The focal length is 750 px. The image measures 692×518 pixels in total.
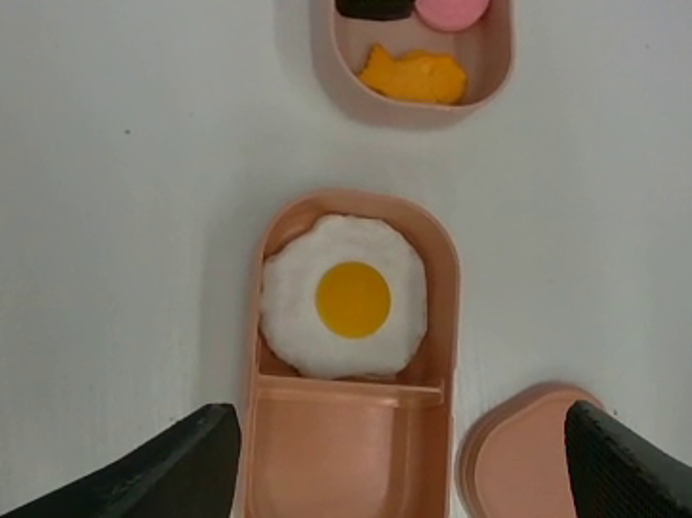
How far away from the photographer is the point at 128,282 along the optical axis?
14.71 inches

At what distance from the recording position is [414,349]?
0.389 metres

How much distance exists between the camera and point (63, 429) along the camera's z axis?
35.6 centimetres

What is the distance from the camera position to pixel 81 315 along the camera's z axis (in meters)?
0.366

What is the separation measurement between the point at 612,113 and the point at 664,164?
0.047 metres

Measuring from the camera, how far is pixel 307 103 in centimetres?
41.1

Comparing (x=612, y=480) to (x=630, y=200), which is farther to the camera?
(x=630, y=200)

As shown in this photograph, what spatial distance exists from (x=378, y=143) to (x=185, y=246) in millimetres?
119

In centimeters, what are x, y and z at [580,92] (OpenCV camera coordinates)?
(14.3, -10.2, 45.7)

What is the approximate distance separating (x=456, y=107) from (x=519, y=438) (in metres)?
0.184

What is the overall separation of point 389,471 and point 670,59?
31.8cm

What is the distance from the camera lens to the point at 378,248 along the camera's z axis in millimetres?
392

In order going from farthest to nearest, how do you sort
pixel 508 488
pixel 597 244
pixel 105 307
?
pixel 597 244 → pixel 508 488 → pixel 105 307

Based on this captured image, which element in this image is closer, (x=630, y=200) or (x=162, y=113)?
(x=162, y=113)

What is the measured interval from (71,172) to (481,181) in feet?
0.717

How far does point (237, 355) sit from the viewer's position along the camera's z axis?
0.381 m

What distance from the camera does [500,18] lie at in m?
0.414

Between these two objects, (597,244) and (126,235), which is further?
(597,244)

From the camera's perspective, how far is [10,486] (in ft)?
1.135

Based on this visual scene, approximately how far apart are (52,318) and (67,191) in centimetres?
6.3

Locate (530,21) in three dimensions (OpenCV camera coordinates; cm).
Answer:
(11.2, -14.2, 45.5)

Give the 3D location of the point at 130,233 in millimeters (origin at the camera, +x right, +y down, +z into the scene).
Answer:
(-106, -12, 378)

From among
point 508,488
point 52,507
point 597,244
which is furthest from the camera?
point 597,244
